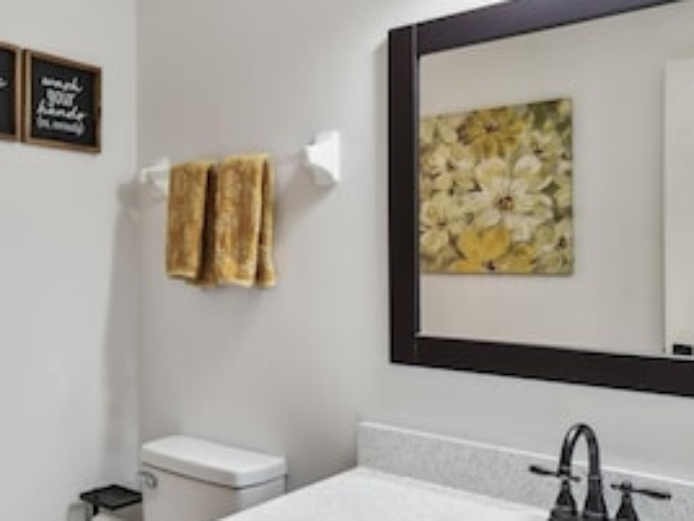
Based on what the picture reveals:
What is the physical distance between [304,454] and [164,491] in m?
0.39

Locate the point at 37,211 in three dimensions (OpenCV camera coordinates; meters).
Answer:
(-0.88, -0.14, 1.95)

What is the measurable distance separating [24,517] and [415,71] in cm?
156

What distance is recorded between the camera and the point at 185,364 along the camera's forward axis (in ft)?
6.95

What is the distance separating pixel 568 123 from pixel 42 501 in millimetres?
1675

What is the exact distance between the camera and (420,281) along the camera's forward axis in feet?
5.48

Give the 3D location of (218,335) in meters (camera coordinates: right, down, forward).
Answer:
(-0.38, 0.22, 2.04)

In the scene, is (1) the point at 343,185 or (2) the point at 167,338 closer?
(1) the point at 343,185

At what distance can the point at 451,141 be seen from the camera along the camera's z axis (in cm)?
164

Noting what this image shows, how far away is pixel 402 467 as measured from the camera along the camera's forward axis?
1.66 meters

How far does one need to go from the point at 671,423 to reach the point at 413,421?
1.76 feet

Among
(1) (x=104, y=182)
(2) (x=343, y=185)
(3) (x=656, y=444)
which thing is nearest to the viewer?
(3) (x=656, y=444)

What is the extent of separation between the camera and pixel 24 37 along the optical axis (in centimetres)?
192

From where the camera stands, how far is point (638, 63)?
1.43 meters

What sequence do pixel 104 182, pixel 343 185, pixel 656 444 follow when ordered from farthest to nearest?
pixel 104 182 → pixel 343 185 → pixel 656 444

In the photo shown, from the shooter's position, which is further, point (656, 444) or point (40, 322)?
point (40, 322)

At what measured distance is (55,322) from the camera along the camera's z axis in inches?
78.6

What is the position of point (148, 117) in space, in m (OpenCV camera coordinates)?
(-0.63, -0.45, 2.21)

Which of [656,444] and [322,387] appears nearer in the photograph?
[656,444]

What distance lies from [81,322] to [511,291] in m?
1.24

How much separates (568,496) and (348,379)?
1.95ft

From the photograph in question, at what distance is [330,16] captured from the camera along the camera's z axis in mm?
1821

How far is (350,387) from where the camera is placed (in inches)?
70.5
